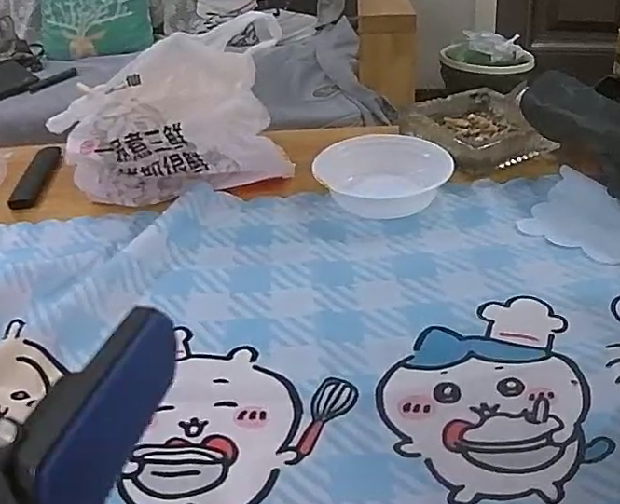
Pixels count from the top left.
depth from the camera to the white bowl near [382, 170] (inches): 23.9
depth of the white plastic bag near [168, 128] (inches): 20.7
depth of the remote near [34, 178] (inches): 26.1
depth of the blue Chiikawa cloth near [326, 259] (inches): 19.9
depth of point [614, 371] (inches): 14.1
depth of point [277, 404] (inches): 14.8
